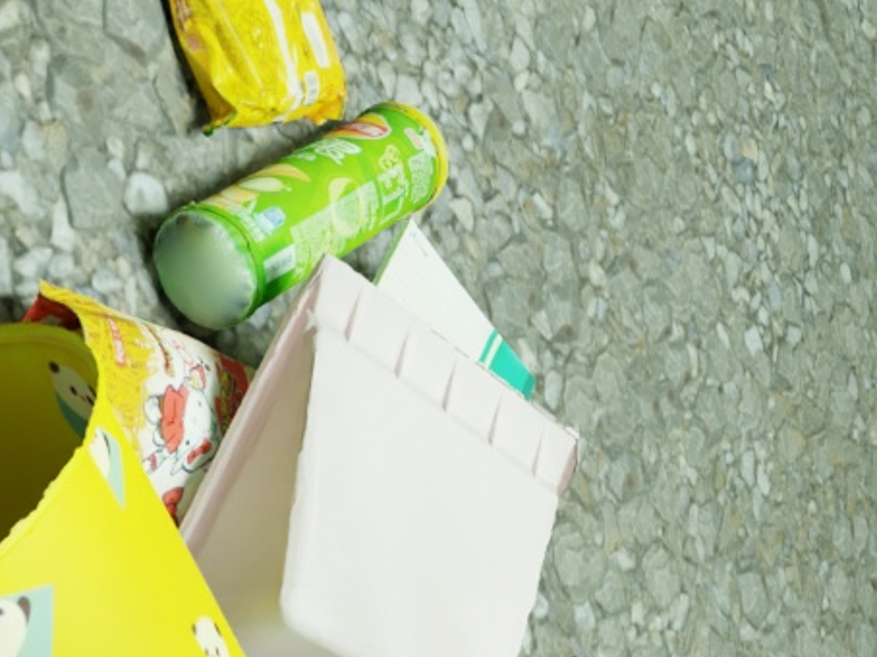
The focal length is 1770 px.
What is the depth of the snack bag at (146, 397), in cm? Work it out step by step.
Edge pixels: (23, 317), (229, 422)
True span across the view ≈ 12.4 cm
Span in pixels = √((229 − 23)² + (422 − 317)²) = 231 px
Depth = focal length × true span / span in pixels = 1770 × 12.4 / 231 = 95.0 cm
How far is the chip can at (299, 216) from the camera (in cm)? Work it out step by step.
Edge pixels: (163, 294), (438, 128)
True span across the view ≈ 18.8 cm
Span in pixels = √((438 − 163)² + (294 − 128)²) = 321 px
Depth = focal length × true span / span in pixels = 1770 × 18.8 / 321 = 103.7 cm
